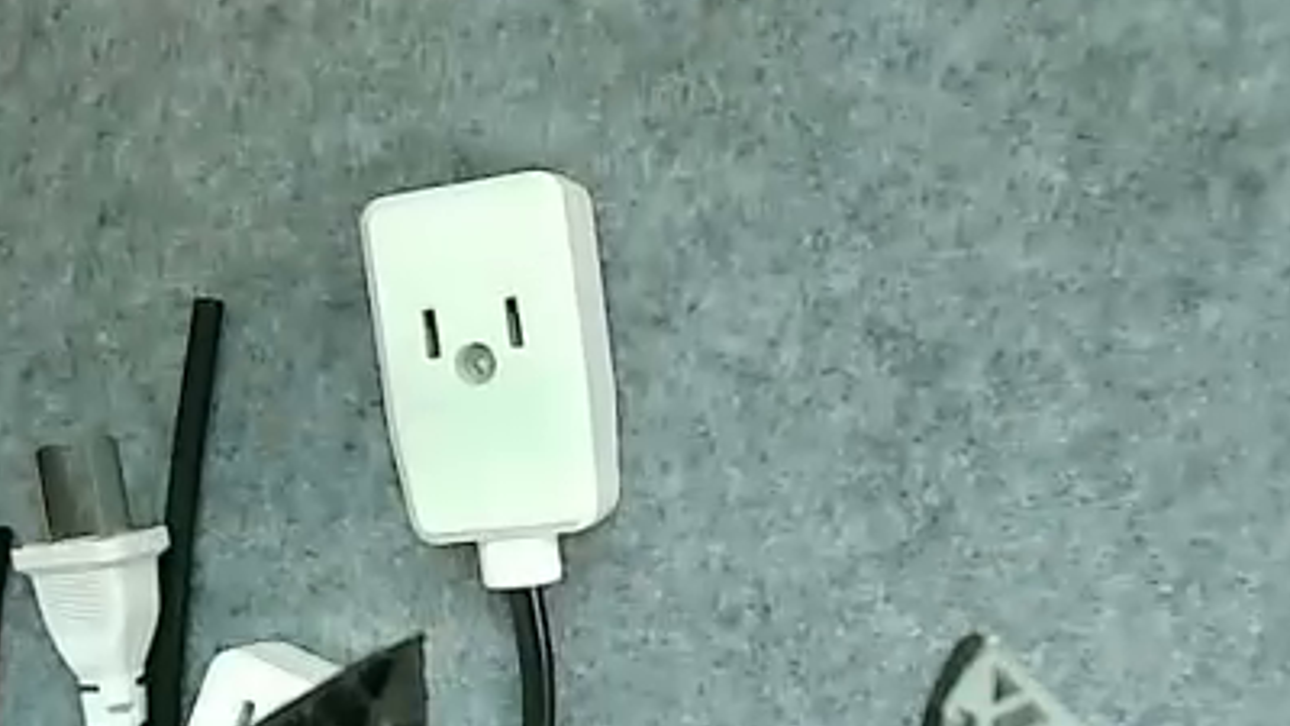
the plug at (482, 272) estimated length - 5.5cm
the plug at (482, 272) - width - 3.0cm
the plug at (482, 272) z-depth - 19.2cm
